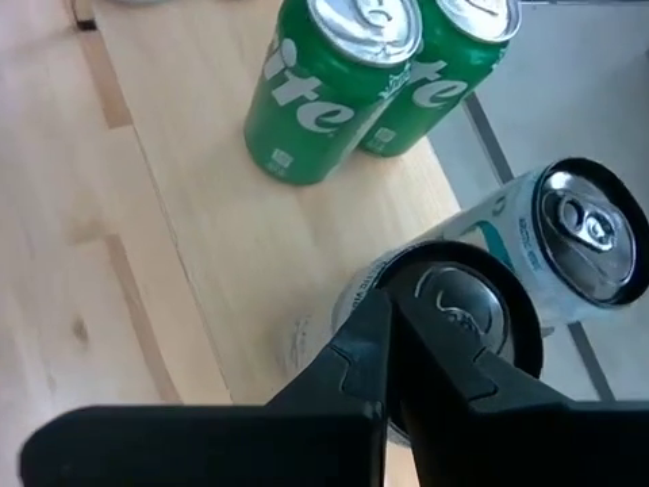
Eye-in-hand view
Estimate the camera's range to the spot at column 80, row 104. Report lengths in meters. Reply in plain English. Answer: Measured from the camera, the spot at column 80, row 104 is 0.403 meters away.
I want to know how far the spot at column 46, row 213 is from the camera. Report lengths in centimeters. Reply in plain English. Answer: From the viewpoint of this photo, the spot at column 46, row 213 is 37.1 centimeters away.
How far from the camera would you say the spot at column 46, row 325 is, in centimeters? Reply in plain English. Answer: From where the picture was taken, the spot at column 46, row 325 is about 34.9 centimeters away.
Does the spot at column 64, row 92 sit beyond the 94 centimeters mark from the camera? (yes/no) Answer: No.
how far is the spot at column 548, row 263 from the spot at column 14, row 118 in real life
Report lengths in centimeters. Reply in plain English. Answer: Measured point to point, the spot at column 14, row 118 and the spot at column 548, row 263 are 42.8 centimeters apart.
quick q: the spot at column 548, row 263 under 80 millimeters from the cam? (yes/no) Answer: No.
